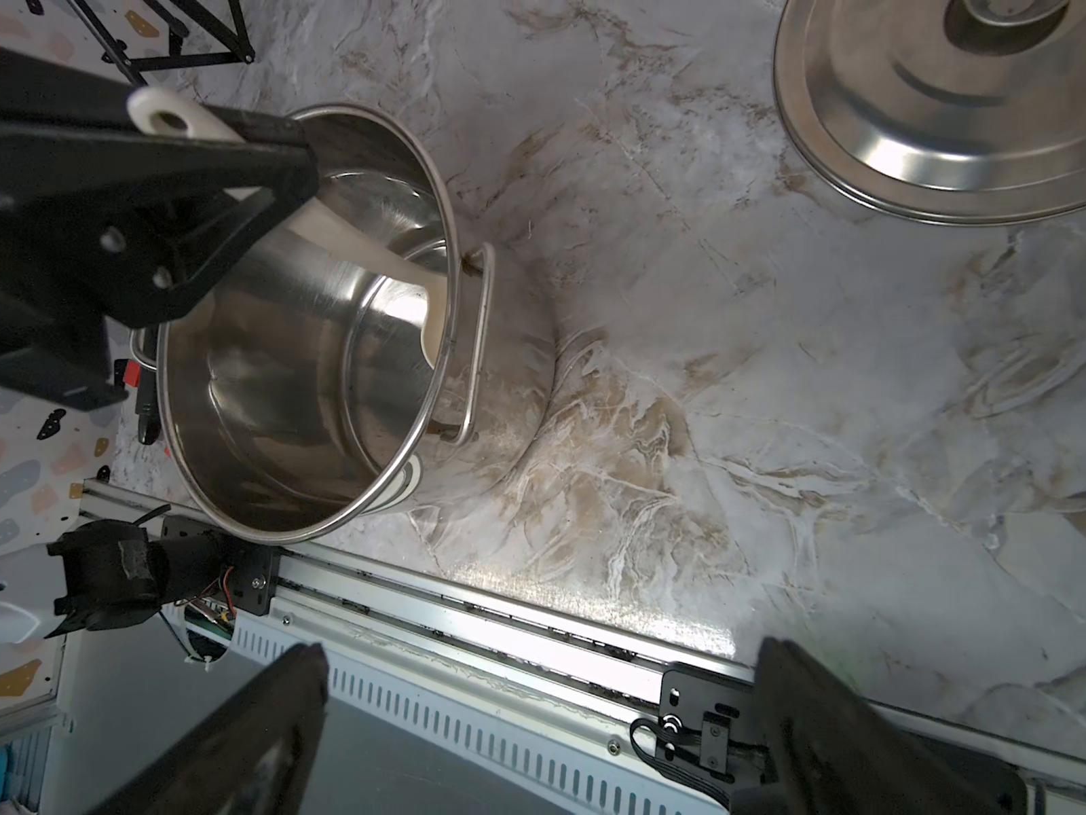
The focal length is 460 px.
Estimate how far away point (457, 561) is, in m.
0.414
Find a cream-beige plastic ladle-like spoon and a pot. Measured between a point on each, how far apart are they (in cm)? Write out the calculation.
Cream-beige plastic ladle-like spoon: at (159, 109), depth ~ 13.7 cm
Pot: at (313, 420), depth ~ 42.8 cm
Offset across the image ~ 14.0 cm
Depth offset = 42.8 - 13.7 = 29.1 cm
Total distance = sqrt(offset across the image**2 + depth offset**2) = sqrt(14.0**2 + 29.1**2) = 32.3 cm
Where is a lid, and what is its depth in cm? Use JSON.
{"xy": [964, 111], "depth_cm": 28.7}
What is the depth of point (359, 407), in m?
0.459
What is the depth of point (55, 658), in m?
0.643
